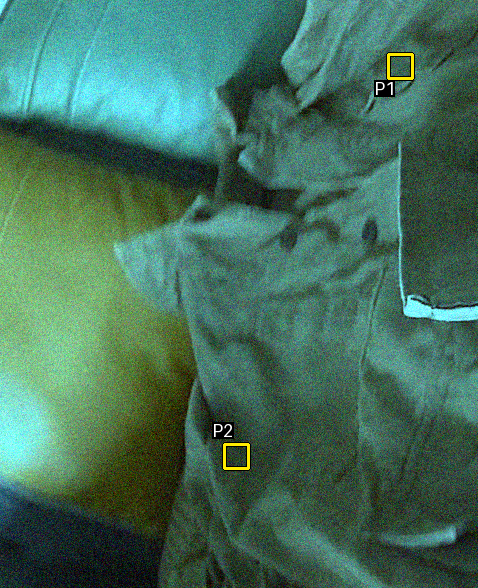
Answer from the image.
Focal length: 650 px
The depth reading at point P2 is 19.1 inches.
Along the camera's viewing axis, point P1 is 18.2 inches out.
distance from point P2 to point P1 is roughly 12.8 inches
